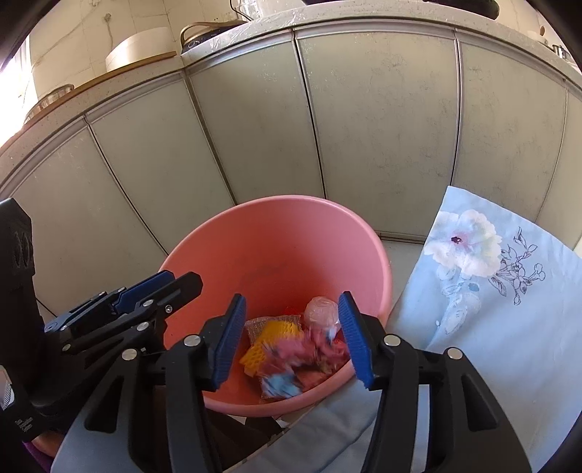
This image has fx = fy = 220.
does the camera sit more than 30 centimeters from point (205, 80) yes
What is the depth value of point (115, 233)? Answer in a sentence. The camera sees point (115, 233) at a depth of 43.4 centimeters.
How far from the camera would you say point (428, 179) is? Answer in a sentence. From the viewpoint of this photo, point (428, 179) is 53.3 centimeters away.
